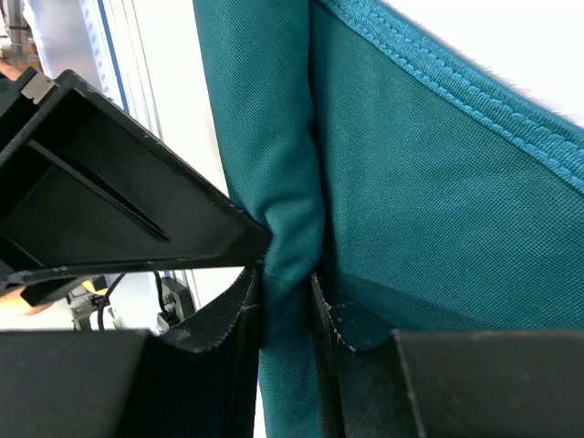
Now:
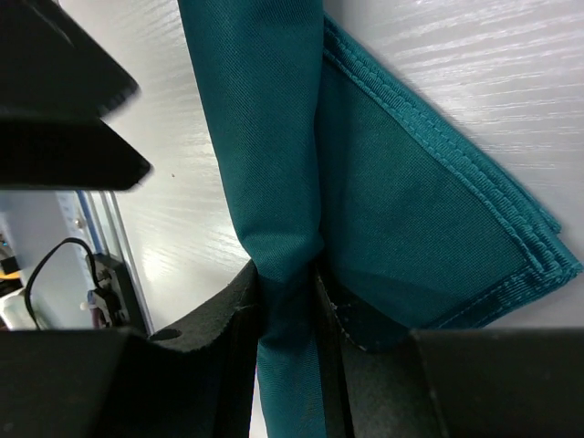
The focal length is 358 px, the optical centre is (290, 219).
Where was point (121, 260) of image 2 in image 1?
[186, 285]
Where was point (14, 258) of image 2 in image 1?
[103, 277]
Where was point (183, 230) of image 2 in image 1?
hidden
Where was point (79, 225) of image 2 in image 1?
hidden
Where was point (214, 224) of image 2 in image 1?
hidden
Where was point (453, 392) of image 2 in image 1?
on the gripper
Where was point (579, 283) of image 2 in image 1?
out of view
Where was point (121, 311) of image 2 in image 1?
hidden
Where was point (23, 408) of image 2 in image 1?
on the gripper
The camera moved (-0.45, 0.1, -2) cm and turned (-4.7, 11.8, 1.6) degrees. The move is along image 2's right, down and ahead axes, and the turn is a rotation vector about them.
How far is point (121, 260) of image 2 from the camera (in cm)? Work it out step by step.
Same point in image 1: (186, 285)
Lens distortion: small
Without the rotation = (186, 285) rotated by (4.7, -11.8, -1.6) degrees = (103, 263)
Shift in x = 103 − 121 = -18 px
Pixels from centre = 103 − 290 = -187 px
Depth = (focal length × move right − pixels from centre × move ahead) / shift = (358 × (-0.45) − (-187) × (-2)) / (-18) = (-161.1 − 374) / (-18) = -535.1 / (-18) = 29.7 cm
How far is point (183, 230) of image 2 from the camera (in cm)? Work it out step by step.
Same point in image 1: hidden, so can't triangulate
Estimated depth ≈ 21.7 cm
